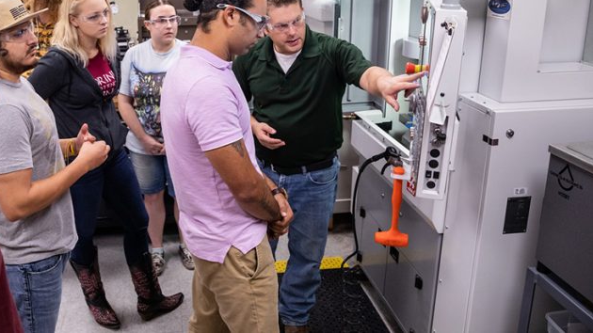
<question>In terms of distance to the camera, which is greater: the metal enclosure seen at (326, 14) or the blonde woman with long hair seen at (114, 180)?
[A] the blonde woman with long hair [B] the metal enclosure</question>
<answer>B</answer>
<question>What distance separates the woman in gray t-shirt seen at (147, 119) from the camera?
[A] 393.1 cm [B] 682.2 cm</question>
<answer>A</answer>
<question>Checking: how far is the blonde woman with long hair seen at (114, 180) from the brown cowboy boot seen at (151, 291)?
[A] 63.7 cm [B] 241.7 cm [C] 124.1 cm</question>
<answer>A</answer>
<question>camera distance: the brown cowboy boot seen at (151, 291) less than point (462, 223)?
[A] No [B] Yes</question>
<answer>A</answer>
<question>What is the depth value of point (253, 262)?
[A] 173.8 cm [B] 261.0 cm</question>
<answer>B</answer>
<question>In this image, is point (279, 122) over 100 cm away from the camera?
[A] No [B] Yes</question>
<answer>B</answer>
